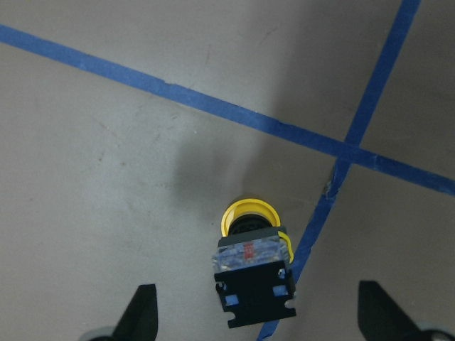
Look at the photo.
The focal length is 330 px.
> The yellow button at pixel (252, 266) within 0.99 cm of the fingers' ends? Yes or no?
No.
